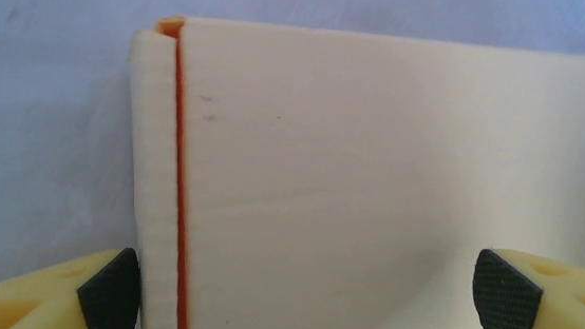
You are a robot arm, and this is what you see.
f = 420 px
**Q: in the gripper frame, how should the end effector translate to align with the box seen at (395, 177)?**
Right: 0.022 meters; up: 0.013 meters.

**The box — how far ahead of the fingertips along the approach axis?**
Roughly 0.018 meters.

